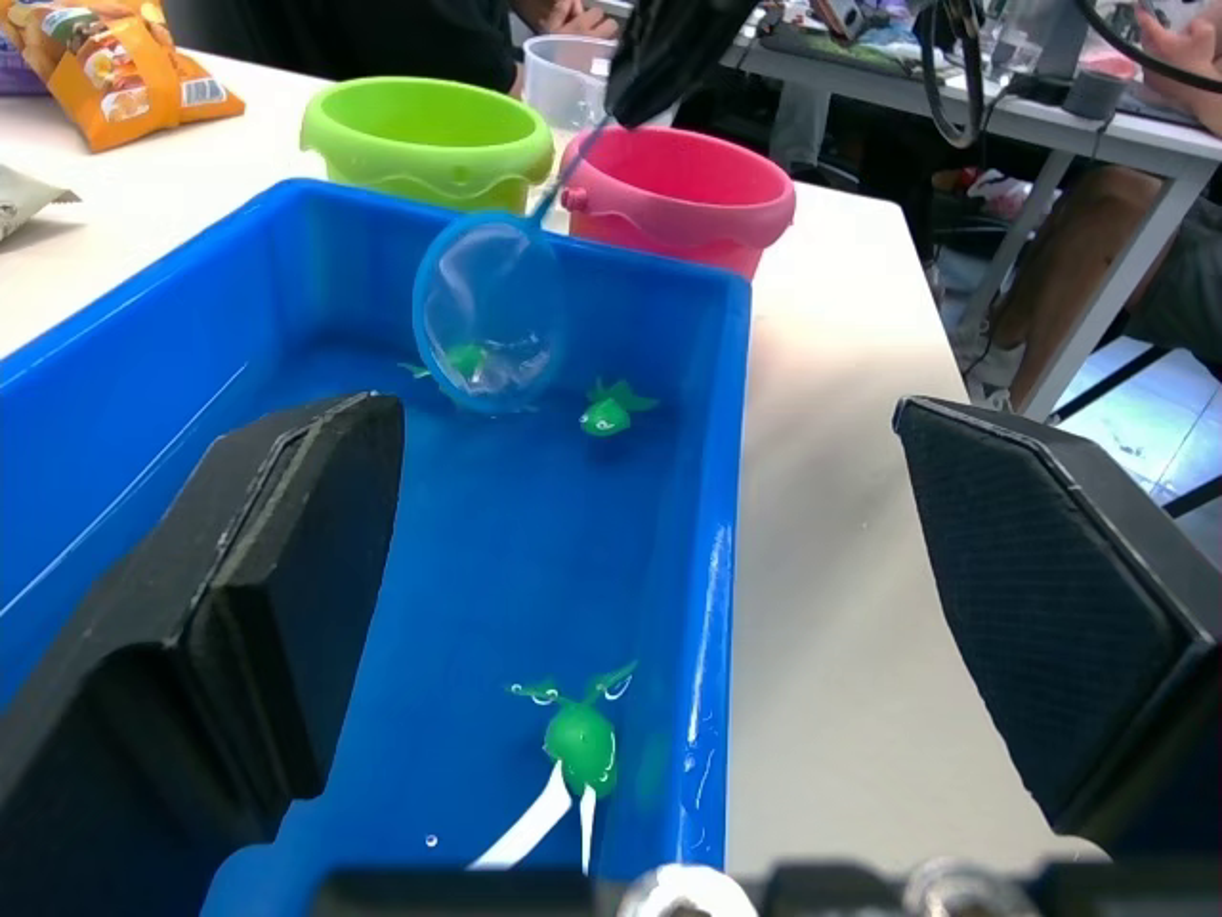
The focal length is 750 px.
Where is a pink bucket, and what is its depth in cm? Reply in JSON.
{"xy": [690, 170], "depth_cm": 37.7}
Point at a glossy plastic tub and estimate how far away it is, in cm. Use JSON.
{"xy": [566, 554], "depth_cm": 25.3}
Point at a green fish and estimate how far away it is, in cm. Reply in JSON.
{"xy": [608, 415], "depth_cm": 30.8}
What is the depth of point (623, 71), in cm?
35.3
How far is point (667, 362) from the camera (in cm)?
30.8
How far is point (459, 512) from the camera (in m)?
0.262
